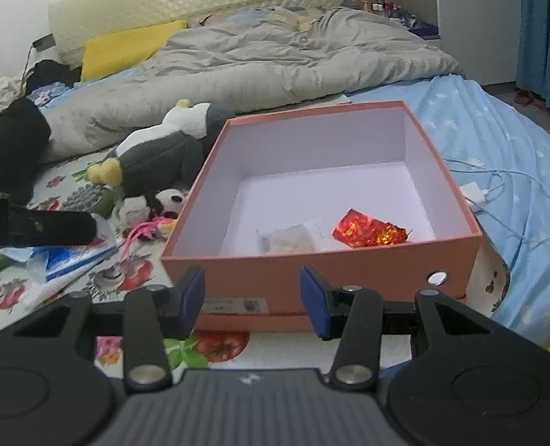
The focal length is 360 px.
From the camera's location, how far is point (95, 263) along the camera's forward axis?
0.52 meters

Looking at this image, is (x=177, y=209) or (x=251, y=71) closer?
(x=177, y=209)

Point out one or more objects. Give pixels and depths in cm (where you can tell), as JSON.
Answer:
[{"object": "grey duvet", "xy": [270, 71], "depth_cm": 83.4}, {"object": "charger cable", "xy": [486, 191]}]

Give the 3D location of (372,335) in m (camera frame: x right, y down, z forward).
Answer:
(0.024, 0.028, 0.080)

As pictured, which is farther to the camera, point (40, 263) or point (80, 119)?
point (80, 119)

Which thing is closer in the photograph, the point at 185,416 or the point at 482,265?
the point at 185,416

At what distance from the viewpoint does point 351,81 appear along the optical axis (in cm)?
83.8

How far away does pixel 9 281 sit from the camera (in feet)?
1.66

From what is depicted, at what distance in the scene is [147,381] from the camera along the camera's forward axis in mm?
61

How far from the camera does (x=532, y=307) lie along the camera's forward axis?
0.33 m

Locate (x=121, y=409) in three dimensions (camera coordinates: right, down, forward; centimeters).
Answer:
(-2.7, 3.4, 5.3)

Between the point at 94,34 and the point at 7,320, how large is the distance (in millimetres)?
1939

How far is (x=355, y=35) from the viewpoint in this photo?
108.5cm

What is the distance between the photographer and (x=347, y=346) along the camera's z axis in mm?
76

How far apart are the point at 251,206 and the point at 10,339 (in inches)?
20.24

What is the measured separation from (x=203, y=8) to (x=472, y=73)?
5.550ft

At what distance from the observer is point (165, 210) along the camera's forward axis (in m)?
0.54

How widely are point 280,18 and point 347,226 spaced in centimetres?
106.4
